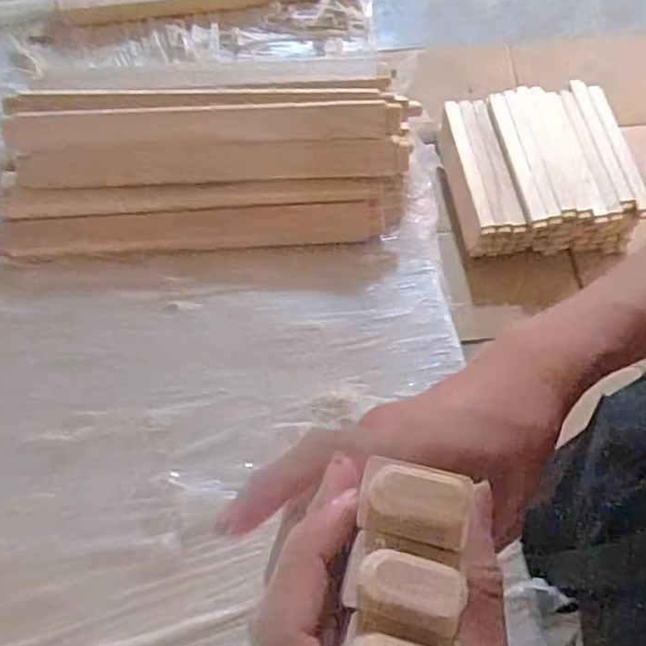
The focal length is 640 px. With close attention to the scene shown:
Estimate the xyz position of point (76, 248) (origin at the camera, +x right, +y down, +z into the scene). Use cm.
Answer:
(-20.7, -6.3, 53.2)

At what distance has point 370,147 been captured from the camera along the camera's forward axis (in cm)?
54.4

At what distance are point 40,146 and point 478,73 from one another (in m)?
1.179

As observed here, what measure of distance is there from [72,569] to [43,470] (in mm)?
75

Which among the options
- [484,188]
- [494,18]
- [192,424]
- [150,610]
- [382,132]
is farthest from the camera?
[494,18]

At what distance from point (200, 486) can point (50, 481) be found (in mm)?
111

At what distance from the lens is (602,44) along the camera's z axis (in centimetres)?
159.9

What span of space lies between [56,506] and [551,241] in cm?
113.3

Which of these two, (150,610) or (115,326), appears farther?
(115,326)

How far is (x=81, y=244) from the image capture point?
533 millimetres

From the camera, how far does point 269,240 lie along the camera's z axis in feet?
1.813

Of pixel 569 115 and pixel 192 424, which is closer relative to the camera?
pixel 192 424

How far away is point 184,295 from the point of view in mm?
531

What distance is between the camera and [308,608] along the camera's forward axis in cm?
15.8

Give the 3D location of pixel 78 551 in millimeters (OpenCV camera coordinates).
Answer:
(-174, 163, 454)

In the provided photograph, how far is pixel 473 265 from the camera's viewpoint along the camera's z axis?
137.3 centimetres

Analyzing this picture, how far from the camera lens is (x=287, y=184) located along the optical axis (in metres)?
0.546

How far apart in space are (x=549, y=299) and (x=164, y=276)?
1.067 meters

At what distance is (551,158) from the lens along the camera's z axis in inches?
51.66

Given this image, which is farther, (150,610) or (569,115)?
(569,115)

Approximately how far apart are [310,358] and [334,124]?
19.7 centimetres

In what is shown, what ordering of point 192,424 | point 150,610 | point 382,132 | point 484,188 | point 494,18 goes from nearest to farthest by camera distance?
point 150,610 → point 192,424 → point 382,132 → point 484,188 → point 494,18

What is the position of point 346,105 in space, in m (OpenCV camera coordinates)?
(0.019, -0.181, 0.528)
